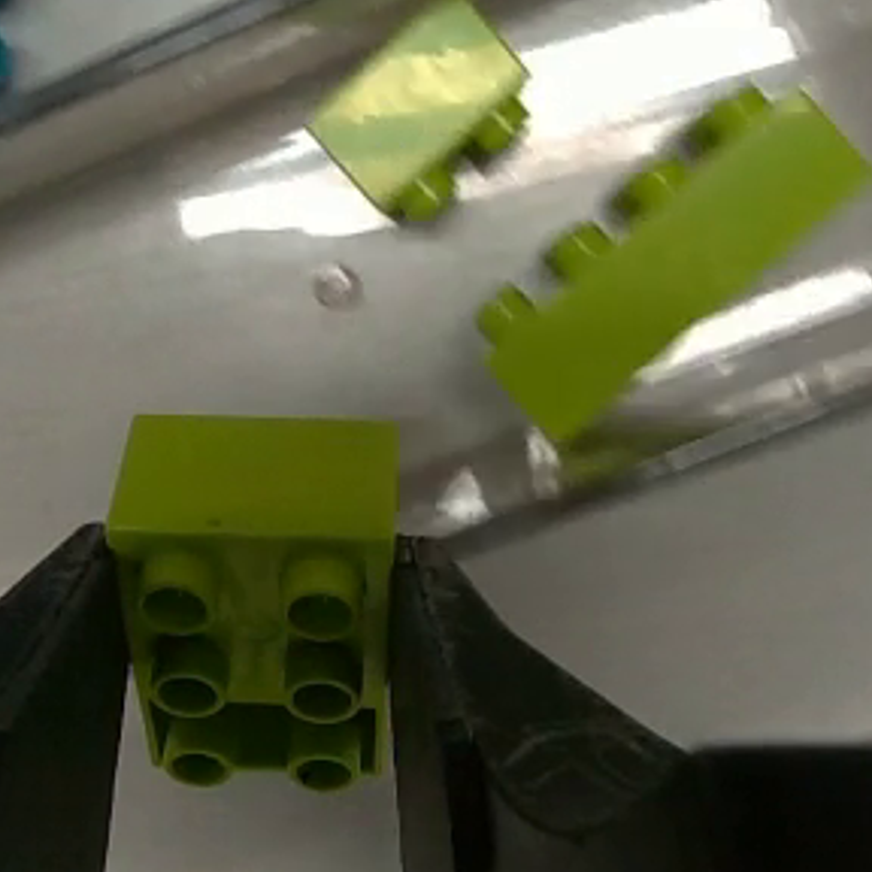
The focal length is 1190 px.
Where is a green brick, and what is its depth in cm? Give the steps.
Location: (431, 104)
Edge pixels: (354, 183), (500, 43)
Apparent size = sqrt((500 - 354)^2 + (183 - 43)^2) = 202 px
Physical size ≈ 3.1 cm
Distance = focal length * physical size / apparent size = 1190 * 3.1 / 202 = 18.3 cm
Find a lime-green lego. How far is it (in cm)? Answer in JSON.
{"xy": [249, 528], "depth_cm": 13.0}
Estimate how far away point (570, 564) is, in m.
0.226
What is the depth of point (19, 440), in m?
0.237
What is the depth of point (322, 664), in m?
0.138
